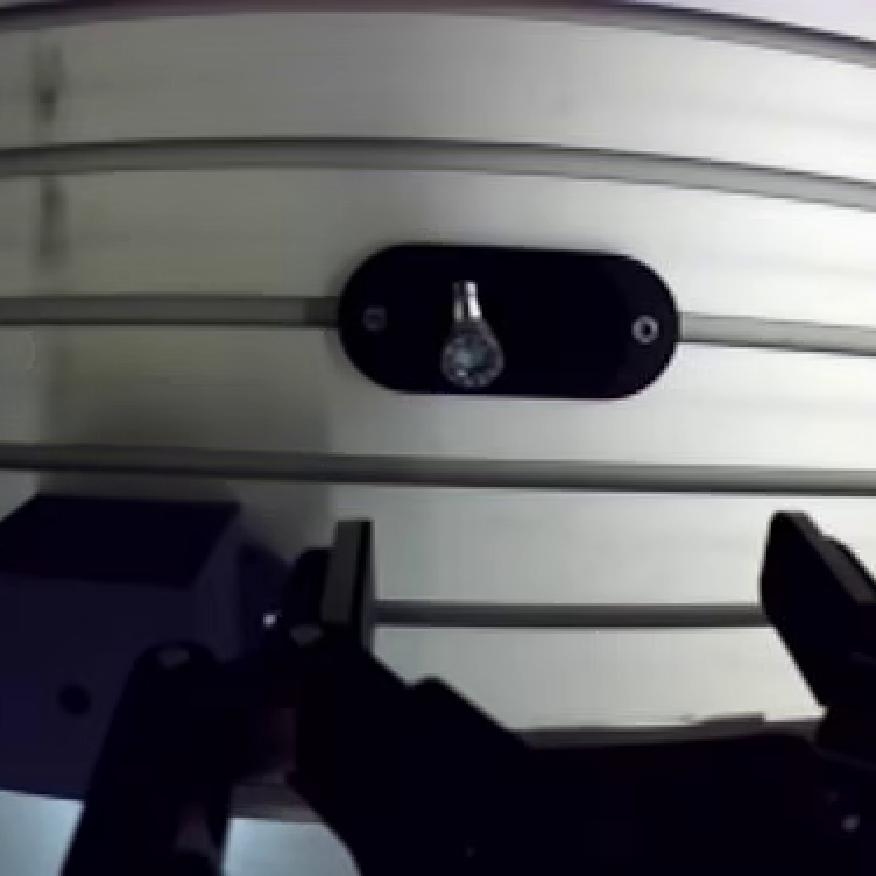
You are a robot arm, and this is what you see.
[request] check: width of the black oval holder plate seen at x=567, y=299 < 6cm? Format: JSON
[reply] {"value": true}
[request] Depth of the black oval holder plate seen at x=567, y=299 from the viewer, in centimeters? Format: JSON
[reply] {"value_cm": 26.6}
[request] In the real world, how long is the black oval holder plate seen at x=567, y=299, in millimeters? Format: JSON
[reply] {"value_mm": 104}
